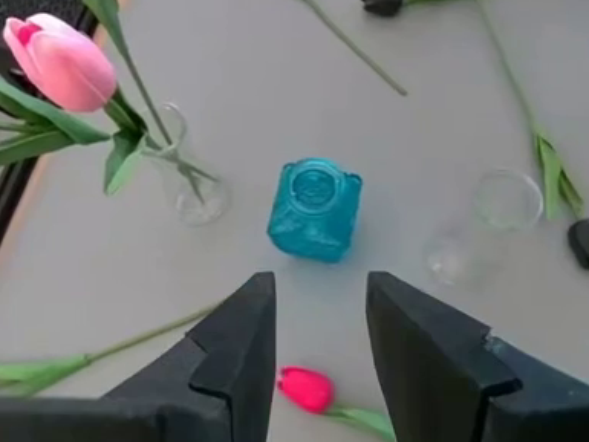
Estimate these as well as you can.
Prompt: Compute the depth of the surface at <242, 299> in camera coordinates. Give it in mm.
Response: Its depth is about 91 millimetres.

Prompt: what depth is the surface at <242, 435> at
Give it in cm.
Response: I'd estimate 6.7 centimetres.

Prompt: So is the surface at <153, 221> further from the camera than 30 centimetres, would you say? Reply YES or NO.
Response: YES

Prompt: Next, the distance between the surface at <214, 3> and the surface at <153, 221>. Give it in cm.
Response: Roughly 27.9 centimetres.

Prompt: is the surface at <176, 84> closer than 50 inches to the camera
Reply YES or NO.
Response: YES

